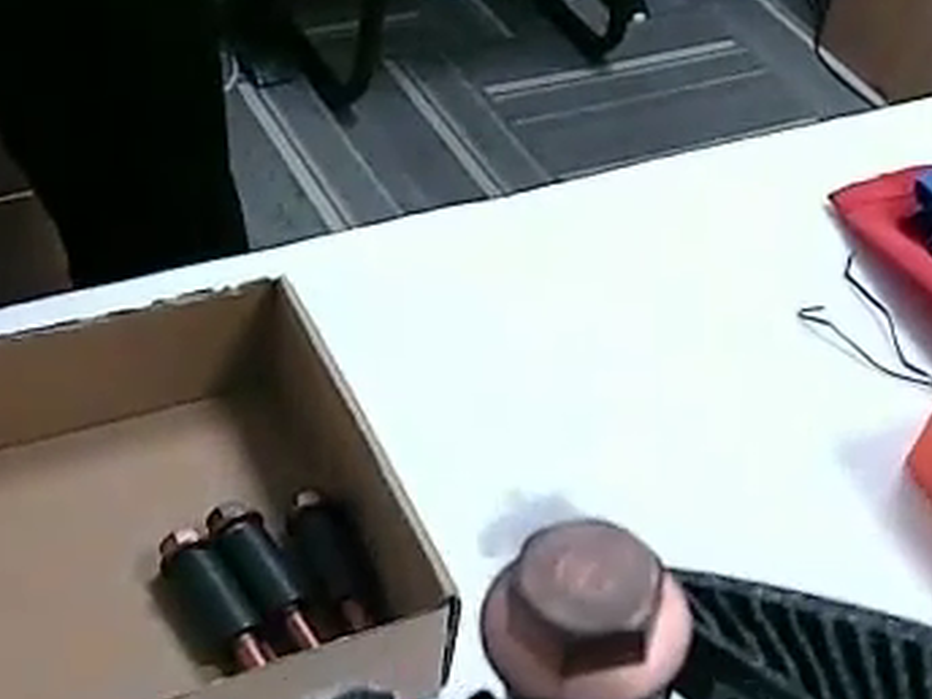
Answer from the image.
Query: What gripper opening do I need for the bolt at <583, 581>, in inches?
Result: around 0.6 inches
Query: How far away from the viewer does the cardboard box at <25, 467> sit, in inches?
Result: around 17.2 inches
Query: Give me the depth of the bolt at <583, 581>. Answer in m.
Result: around 0.125 metres
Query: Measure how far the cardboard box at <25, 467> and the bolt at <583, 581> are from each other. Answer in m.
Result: around 0.354 metres
